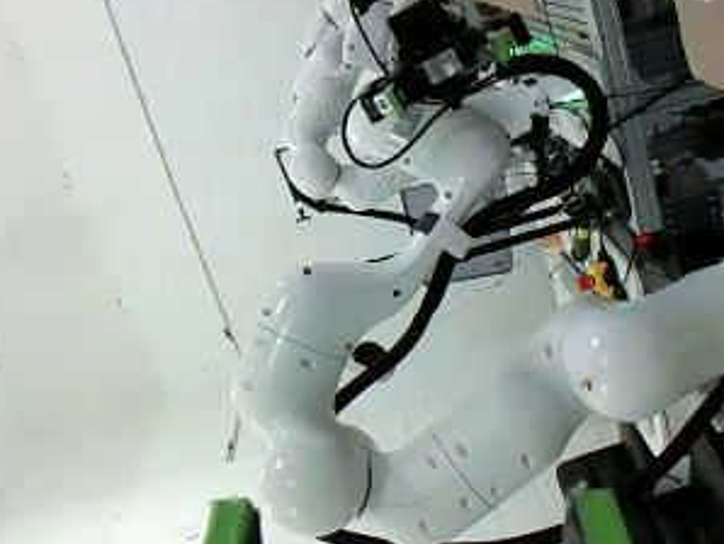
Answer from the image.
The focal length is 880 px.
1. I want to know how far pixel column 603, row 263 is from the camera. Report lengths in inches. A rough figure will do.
88in.
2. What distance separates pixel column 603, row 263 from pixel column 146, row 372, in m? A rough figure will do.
3.55m.
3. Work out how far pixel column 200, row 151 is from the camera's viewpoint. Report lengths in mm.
4783mm.
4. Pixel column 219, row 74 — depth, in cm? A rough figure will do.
466cm.
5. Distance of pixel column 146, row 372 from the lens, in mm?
5149mm.
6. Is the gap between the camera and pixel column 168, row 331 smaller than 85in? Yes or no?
No.
